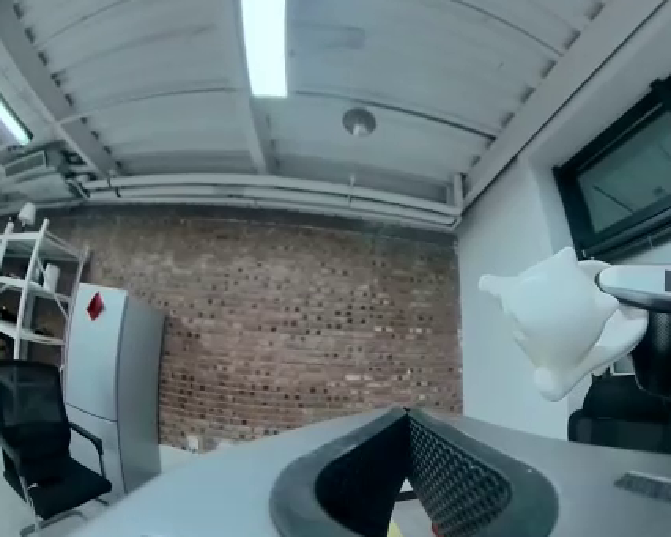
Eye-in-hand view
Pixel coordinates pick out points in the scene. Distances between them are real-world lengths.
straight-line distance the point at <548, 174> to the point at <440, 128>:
0.84 m.
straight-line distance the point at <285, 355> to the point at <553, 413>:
1.78 m.
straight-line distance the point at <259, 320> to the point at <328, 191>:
1.11 m.
